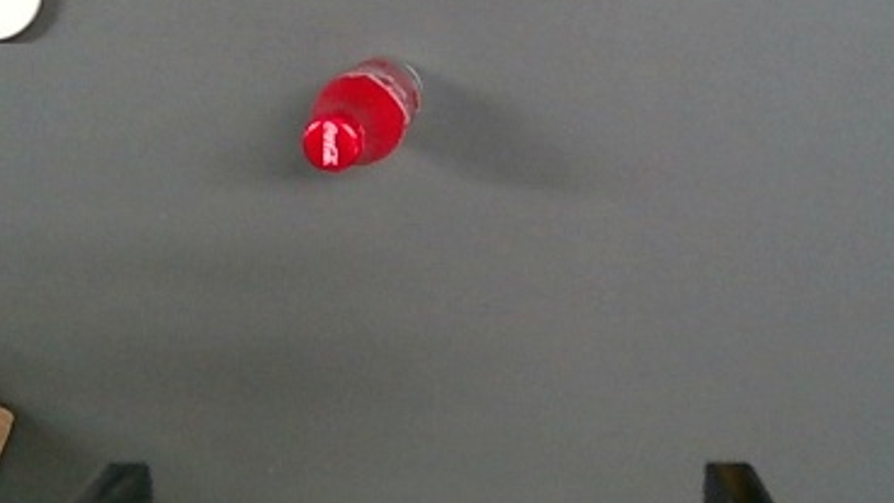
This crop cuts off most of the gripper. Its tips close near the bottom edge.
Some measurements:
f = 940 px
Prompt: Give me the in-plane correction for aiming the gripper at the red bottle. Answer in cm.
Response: left 4.9; up 3.7

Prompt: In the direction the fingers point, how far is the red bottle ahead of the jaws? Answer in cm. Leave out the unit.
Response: 32.8

